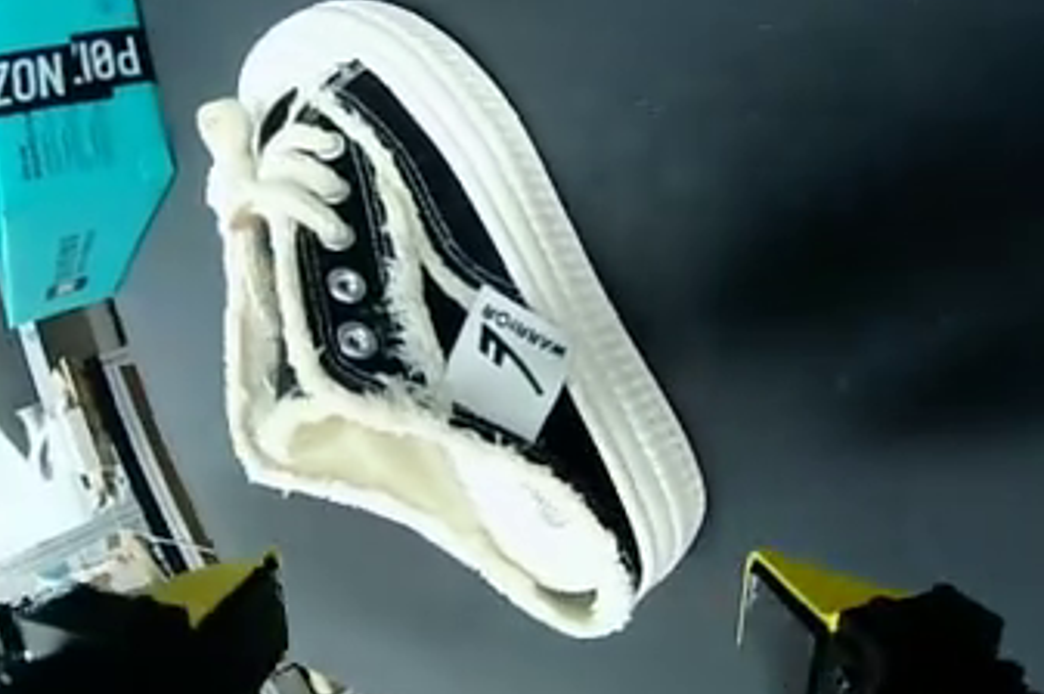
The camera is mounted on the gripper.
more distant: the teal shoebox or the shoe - The teal shoebox
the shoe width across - 0.140 m
